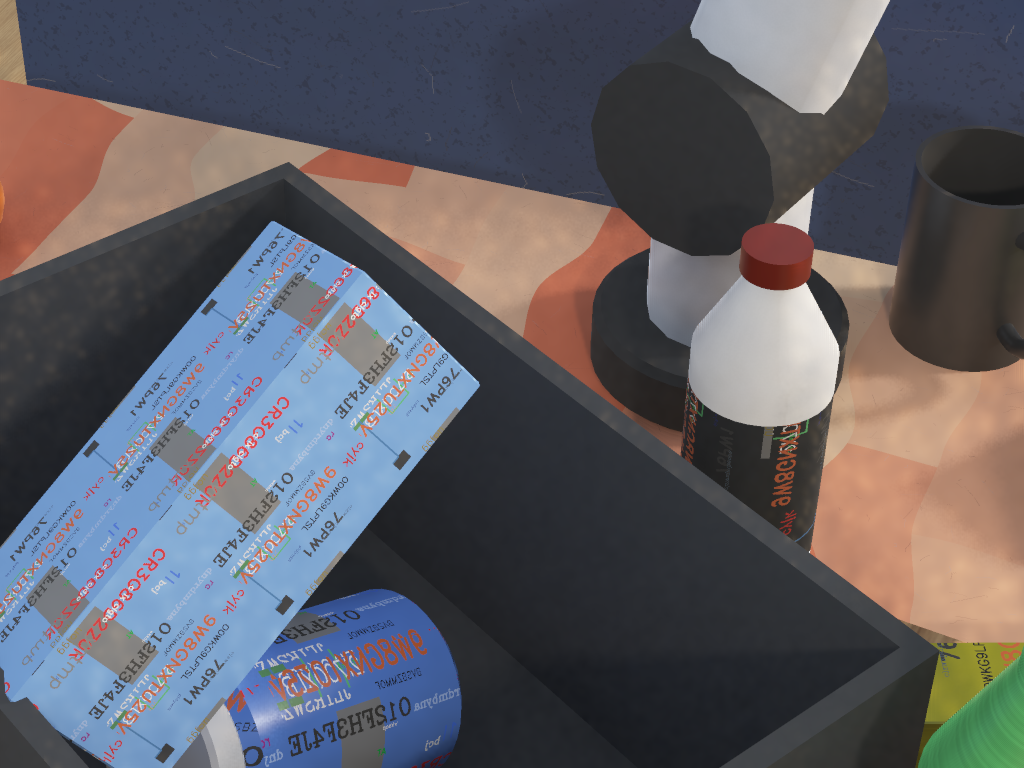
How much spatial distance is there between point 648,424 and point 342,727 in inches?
12.52

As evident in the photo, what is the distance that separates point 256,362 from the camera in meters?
0.74

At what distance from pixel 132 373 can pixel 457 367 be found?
0.23 metres

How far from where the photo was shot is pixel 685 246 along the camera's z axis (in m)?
1.03

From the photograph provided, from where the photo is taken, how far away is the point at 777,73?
0.97 metres

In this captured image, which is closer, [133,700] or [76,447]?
[133,700]

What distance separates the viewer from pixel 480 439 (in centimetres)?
90.5

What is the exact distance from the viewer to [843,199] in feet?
4.45

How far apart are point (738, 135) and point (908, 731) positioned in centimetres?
32.1

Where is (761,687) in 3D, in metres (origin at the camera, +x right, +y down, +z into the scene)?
(0.093, 0.113, 0.814)

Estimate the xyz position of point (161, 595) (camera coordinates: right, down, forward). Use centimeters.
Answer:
(-11.7, 7.1, 72.7)

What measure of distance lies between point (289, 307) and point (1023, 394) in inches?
19.84

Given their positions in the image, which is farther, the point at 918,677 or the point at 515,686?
the point at 515,686

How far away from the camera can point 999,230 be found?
1073 millimetres

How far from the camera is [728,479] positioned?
947 mm

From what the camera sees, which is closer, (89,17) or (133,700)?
(133,700)

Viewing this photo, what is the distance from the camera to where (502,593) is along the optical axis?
943mm

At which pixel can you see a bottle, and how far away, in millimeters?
(764, 384), 912 millimeters
